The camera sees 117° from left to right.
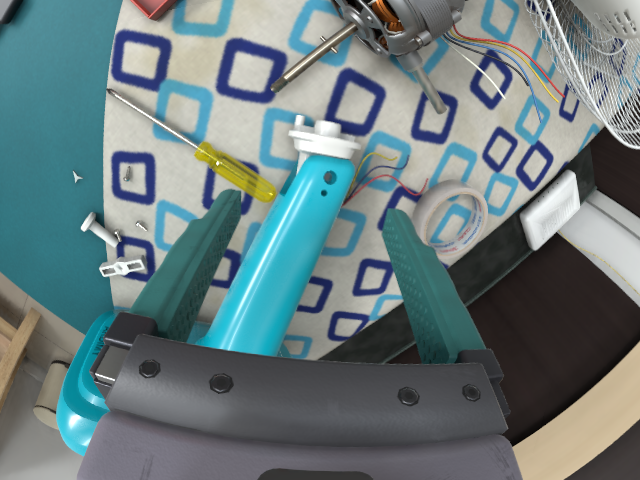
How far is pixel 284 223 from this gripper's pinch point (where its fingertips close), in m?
0.08

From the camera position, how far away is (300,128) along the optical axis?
24.3 centimetres

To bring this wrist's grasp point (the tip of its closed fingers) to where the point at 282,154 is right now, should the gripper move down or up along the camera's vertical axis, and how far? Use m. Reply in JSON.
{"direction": "up", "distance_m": 0.062}

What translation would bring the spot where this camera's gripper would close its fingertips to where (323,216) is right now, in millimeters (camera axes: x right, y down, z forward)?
(6, -4, 83)

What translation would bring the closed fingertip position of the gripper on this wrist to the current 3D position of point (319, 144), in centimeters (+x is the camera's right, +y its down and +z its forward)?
(0.3, -5.9, 6.8)

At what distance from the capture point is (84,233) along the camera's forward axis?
0.27 metres

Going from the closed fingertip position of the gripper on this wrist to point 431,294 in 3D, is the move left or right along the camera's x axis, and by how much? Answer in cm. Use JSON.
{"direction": "right", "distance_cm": 4.2}

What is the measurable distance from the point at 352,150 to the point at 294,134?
1.95 inches

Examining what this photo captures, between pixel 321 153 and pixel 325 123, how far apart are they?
0.03 metres

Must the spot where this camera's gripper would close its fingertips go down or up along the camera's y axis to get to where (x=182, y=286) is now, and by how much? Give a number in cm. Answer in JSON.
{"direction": "down", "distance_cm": 2.9}

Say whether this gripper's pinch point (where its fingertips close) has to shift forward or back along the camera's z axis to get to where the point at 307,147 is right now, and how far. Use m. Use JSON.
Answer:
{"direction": "forward", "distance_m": 0.069}

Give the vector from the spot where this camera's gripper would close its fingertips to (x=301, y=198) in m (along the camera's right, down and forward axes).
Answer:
(-0.011, -0.017, 0.074)

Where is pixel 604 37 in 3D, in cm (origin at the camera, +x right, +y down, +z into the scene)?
(38.9, -27.7, 23.6)

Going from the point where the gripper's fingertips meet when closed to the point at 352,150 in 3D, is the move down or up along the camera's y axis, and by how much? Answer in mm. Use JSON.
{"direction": "up", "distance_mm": 59}

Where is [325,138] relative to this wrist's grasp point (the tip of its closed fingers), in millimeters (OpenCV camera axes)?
(8, -63, 65)

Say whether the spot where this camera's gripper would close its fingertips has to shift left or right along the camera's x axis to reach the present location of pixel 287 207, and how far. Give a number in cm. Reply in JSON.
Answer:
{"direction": "left", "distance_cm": 2.2}

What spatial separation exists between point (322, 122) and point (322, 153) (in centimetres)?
2.7

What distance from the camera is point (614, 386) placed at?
11.73 inches

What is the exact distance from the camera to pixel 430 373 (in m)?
0.06

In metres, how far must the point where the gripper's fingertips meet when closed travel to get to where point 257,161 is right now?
0.13
